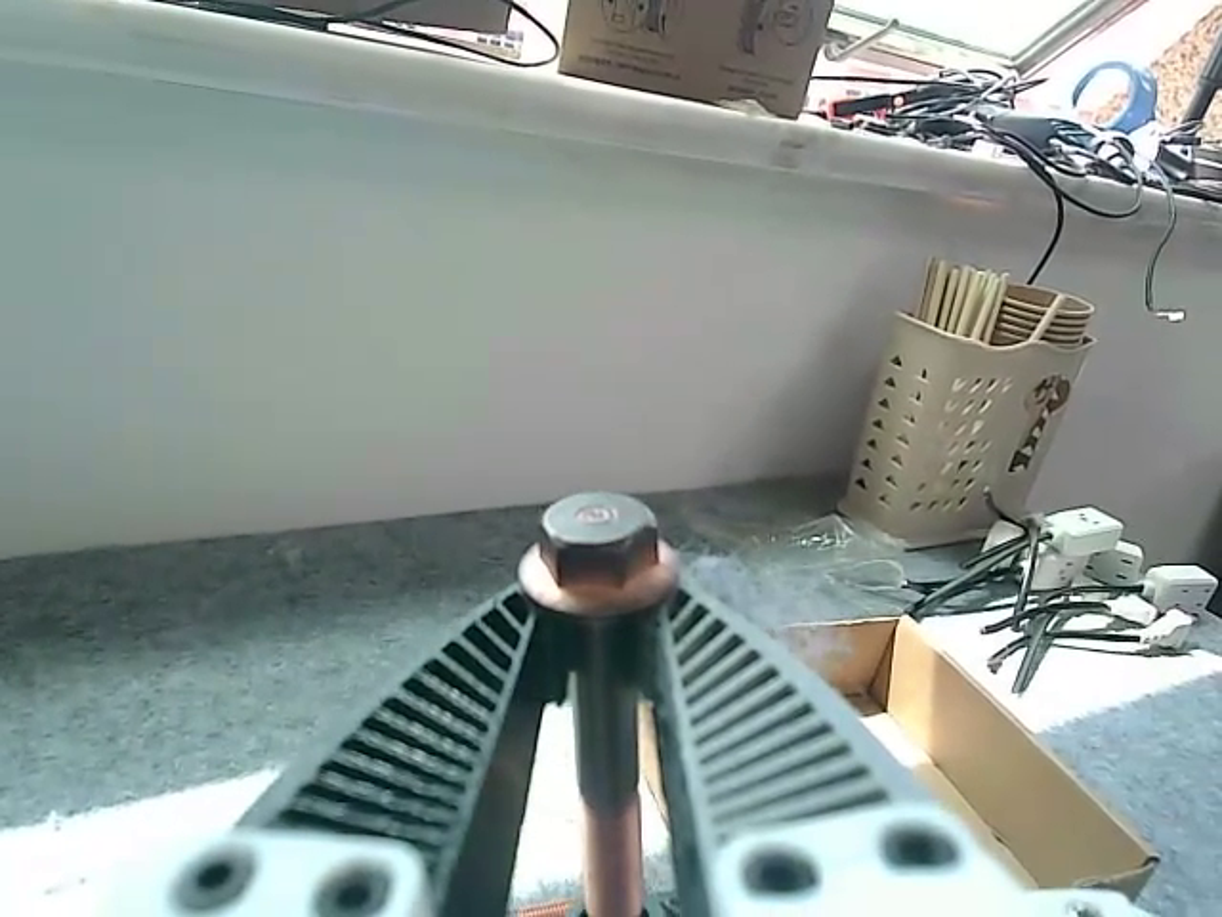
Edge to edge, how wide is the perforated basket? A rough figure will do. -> ~14 cm
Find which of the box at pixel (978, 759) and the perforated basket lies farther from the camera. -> the perforated basket
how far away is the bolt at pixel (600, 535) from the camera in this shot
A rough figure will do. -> ~12 cm
